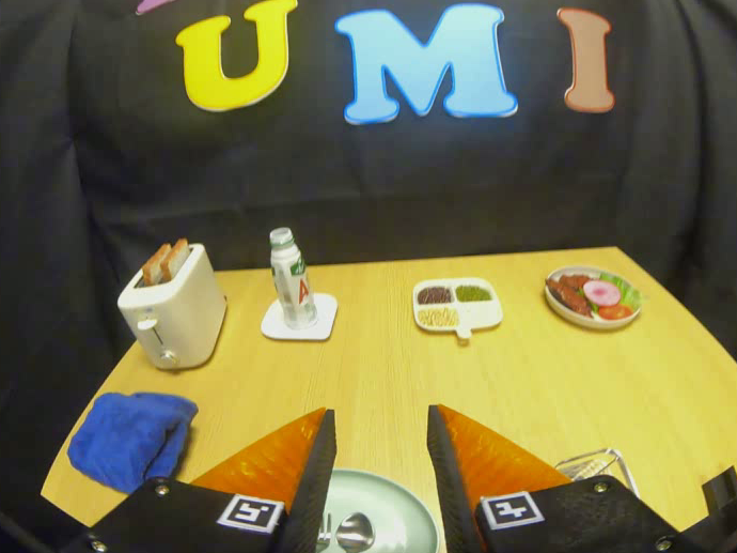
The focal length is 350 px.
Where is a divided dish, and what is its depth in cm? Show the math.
Location: (455, 306)
Endpoints: (412, 310), (502, 310)
Size in pixels = 502 - 412 = 90 px
Physical size ≈ 16.9 cm
Distance = focal length * physical size / size in pixels = 350 * 16.9 / 90 = 65.7 cm
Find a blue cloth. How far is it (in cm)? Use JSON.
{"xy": [132, 439], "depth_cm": 29.5}
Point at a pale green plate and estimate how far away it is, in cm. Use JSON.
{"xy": [393, 528], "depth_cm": 26.1}
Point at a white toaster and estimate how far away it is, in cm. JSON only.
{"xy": [170, 308], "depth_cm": 43.8}
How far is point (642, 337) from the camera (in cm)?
52.8
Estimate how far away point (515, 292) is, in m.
0.696
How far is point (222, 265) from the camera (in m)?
0.818
